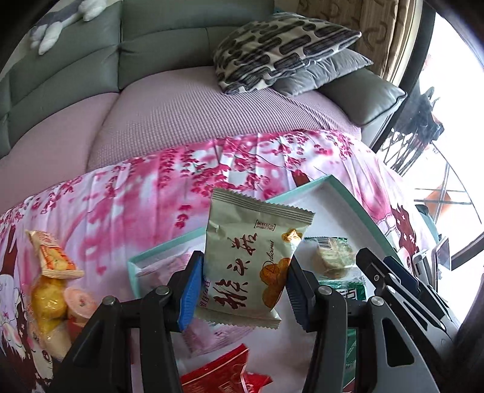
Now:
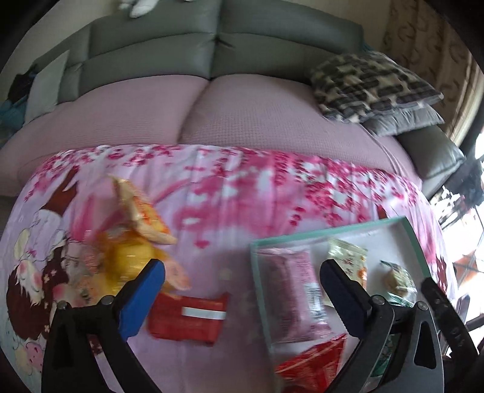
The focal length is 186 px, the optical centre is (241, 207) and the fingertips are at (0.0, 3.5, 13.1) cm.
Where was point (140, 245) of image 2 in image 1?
[47, 287]
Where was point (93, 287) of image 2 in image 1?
[36, 329]
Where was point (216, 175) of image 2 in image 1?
[107, 197]
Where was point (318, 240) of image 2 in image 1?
[203, 237]
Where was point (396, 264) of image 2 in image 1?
[325, 238]
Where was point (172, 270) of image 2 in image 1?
[79, 301]
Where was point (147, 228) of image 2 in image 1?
[50, 272]
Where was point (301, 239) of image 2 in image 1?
[185, 241]
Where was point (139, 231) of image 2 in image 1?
[46, 275]
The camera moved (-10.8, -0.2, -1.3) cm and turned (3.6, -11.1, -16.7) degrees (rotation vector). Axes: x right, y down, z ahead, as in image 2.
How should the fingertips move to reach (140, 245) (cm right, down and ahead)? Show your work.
In image 1: (47, 287)
Lens distortion: too large to triangulate
Estimated depth ≈ 14.1 cm
Right of the camera ≈ -8.7 cm
Down from the camera ≈ 3.2 cm
Offset = (right, down, depth) - fingertips = (-8.7, 3.2, 14.1) - (0.0, 3.5, 13.1) = (-8.7, -0.3, 1.0) cm
Would the fingertips close on that exact spot? no
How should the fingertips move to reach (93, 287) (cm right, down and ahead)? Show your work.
In image 1: (36, 329)
Lens distortion: too large to triangulate
Estimated depth ≈ 12.1 cm
Right of the camera ≈ -13.9 cm
Down from the camera ≈ 7.5 cm
Offset = (right, down, depth) - fingertips = (-13.9, 7.5, 12.1) - (0.0, 3.5, 13.1) = (-13.9, 4.0, -1.0) cm
Would the fingertips close on that exact spot? no
